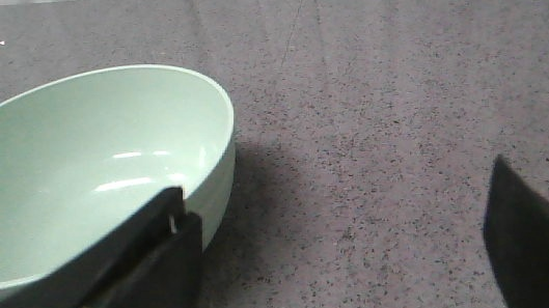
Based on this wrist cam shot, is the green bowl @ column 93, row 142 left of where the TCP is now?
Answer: Yep
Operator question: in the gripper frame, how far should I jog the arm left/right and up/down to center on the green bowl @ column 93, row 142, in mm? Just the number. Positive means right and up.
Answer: (-187, -115)
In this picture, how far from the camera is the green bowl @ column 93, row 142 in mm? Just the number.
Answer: 399
